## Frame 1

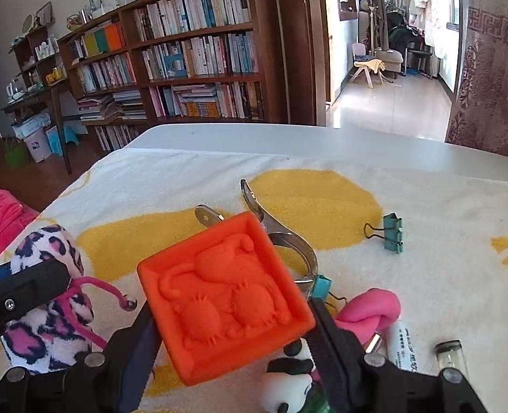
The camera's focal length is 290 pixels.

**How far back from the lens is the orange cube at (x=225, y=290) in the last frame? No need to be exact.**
The orange cube at (x=225, y=290) in the last frame sits about 100 millimeters away.

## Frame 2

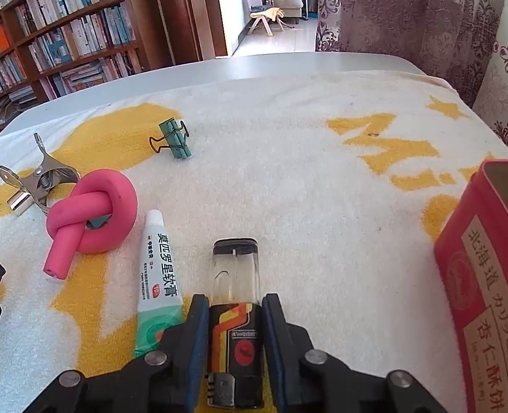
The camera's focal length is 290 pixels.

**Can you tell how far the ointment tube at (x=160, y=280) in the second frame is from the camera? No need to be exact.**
It's about 135 millimeters away.

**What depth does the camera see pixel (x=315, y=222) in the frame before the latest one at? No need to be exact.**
It's roughly 277 millimeters from the lens.

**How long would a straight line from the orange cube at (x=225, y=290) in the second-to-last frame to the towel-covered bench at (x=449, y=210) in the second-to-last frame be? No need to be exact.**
That's roughly 288 millimeters.

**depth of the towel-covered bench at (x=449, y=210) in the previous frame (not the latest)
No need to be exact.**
Its depth is about 268 millimeters.

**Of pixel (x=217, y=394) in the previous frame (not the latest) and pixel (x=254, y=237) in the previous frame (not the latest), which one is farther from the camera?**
Pixel (x=217, y=394) in the previous frame (not the latest) sits farther back.

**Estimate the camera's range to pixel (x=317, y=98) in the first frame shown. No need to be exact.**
Approximately 1430 millimeters.

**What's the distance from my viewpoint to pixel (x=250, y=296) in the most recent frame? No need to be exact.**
Close to 123 millimeters.

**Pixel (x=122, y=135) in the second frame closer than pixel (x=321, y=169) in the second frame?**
no

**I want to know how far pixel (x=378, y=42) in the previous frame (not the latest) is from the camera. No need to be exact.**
3030 millimeters.

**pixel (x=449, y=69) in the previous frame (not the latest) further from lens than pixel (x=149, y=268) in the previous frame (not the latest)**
yes

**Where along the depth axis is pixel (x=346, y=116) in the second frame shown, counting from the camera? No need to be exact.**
Somewhere near 243 millimeters.

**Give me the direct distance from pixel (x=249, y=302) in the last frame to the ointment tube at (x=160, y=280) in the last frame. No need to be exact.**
About 48 millimeters.

